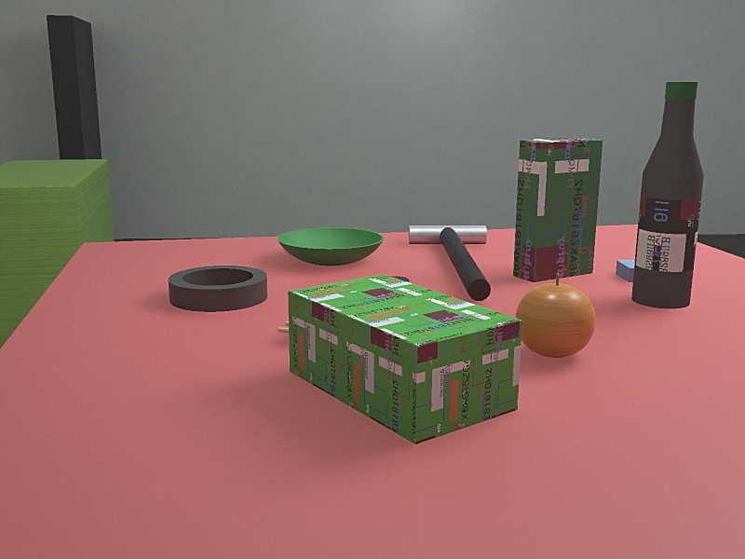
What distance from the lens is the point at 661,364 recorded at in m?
0.675

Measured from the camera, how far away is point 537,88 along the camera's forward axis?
4.193 meters

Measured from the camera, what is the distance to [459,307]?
1.943 feet

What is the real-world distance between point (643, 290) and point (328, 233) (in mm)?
439

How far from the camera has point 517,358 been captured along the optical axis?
1.870 ft

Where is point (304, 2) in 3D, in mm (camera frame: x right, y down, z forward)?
(-341, -1398, 4017)

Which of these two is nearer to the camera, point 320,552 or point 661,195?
point 320,552

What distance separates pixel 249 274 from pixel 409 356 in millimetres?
406

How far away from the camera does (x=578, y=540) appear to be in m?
0.420

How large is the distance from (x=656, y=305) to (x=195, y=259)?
0.576m

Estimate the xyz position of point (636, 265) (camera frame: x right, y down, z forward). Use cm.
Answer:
(28.3, -1.5, 85.4)

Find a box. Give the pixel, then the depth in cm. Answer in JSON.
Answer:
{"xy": [556, 208], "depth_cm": 93.0}

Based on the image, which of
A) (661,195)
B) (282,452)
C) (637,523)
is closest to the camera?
(637,523)

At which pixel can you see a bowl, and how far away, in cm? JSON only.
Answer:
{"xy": [331, 241], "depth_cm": 109.6}

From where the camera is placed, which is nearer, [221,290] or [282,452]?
[282,452]

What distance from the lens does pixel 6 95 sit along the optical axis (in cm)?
404.5

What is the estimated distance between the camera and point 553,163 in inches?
35.95

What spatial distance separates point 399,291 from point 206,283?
1.100 ft

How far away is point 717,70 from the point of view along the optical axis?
4.224 metres
